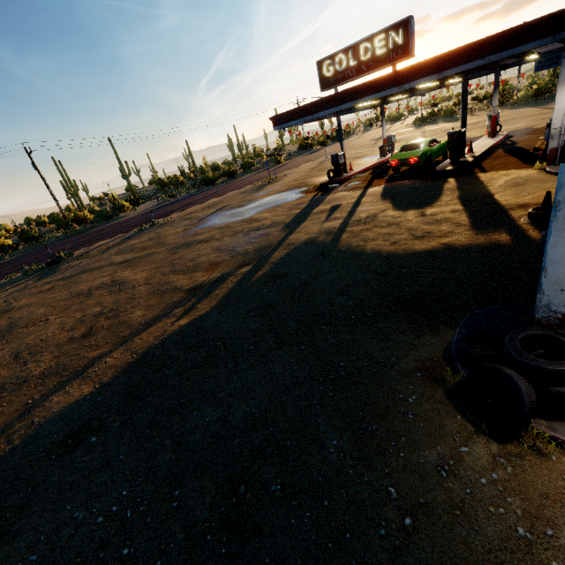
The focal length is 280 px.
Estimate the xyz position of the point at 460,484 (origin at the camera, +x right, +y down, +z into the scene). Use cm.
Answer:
(177, 201, 281)

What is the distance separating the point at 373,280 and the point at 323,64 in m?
15.7

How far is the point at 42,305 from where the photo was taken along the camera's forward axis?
36.7 ft

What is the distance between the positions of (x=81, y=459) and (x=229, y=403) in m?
2.39

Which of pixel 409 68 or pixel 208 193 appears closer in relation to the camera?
pixel 409 68

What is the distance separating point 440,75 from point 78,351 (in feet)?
52.6

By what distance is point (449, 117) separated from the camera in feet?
134

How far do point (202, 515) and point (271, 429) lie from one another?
120 centimetres

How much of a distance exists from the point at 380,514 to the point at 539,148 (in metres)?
15.5

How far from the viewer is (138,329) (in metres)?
7.59

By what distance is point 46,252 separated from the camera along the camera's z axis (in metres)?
21.1

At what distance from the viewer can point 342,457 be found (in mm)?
3373

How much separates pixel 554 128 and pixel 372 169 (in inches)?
435

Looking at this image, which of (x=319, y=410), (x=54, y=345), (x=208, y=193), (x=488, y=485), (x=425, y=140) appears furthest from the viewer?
(x=208, y=193)

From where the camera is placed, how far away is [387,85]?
12859 millimetres

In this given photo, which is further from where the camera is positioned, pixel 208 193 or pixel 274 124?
pixel 208 193

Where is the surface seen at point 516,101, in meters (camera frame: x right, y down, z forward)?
(29.17, -22.58, 35.16)

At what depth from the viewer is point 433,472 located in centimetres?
297

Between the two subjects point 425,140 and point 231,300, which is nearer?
point 231,300

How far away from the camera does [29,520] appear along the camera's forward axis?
12.1ft

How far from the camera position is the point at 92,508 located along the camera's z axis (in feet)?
11.8

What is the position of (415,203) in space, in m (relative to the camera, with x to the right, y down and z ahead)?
(5.25, -3.12, 11.16)

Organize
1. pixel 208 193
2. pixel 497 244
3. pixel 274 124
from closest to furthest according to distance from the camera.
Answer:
pixel 497 244 < pixel 274 124 < pixel 208 193
